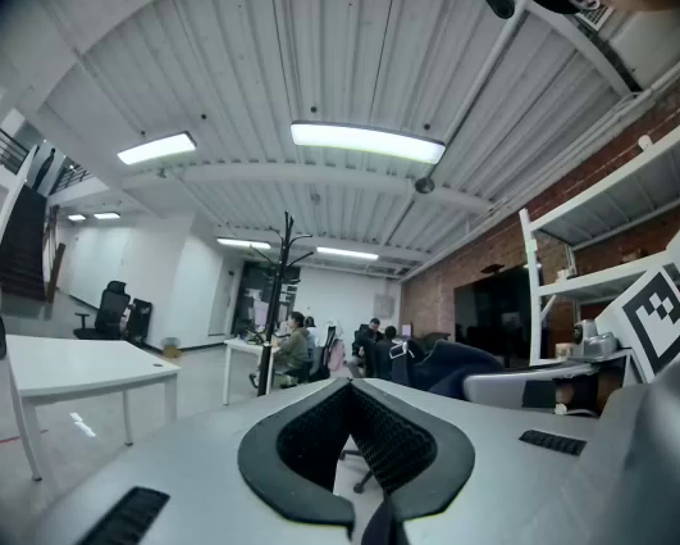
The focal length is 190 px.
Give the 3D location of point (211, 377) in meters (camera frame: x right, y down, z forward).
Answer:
(-1.947, 1.558, 2.380)

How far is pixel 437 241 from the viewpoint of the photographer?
3487 millimetres

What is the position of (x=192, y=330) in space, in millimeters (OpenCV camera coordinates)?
(-3168, 1194, 3478)

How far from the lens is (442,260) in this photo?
3.264 metres

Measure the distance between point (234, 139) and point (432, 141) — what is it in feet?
6.449

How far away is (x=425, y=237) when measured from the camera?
3.442 metres

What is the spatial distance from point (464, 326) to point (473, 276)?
0.847 metres

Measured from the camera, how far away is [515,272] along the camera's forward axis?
127.8 cm

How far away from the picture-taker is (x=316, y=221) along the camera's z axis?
3.419 metres

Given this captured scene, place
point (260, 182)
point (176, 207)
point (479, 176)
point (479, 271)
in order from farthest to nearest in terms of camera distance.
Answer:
1. point (176, 207)
2. point (260, 182)
3. point (479, 271)
4. point (479, 176)

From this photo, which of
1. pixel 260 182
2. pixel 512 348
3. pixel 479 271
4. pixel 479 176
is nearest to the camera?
pixel 512 348

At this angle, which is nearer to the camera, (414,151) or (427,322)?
(414,151)

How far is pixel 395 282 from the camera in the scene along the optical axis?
4907 millimetres

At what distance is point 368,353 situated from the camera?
2242 mm

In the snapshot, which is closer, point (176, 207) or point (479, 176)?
point (479, 176)

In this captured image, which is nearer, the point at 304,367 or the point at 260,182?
the point at 304,367

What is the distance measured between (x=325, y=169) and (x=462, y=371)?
233.7 centimetres

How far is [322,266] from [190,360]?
11.698 ft

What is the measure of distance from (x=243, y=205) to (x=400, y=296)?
13.345 ft

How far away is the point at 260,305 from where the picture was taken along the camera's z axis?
250.9cm

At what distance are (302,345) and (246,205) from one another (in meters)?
2.500

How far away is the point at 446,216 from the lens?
267.4 centimetres

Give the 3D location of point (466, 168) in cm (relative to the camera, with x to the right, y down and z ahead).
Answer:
(136.4, -115.0, 175.6)
